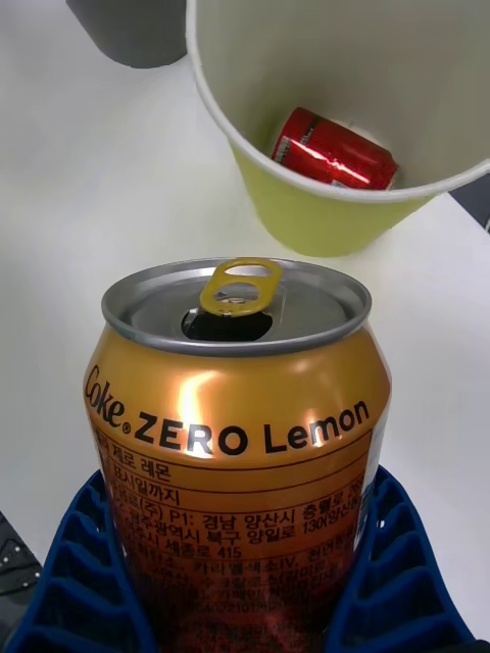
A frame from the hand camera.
**As seen in the photo, which lies farther from the camera: pixel column 34, row 221 or pixel column 221, row 72?**
Pixel column 34, row 221, it's more distant.

**What distance separates pixel column 103, row 193 from pixel column 475, row 474?**
About 0.515 m apart.

**How far off is pixel column 103, row 193 from whoever took this picture?**
I'd say 0.472 m.

**Is pixel column 355, row 24 nearer to the point the photo was taken from than pixel column 41, row 404? Write 1 for yes and 0 for no.**
1

**Find the distance between pixel column 41, row 404 and pixel column 221, row 72.**
Roughly 0.378 m.

**distance camera pixel column 475, row 474**
Maybe 0.411 m.

**Pixel column 433, row 459 is how far from the camera?**
About 0.414 m from the camera.

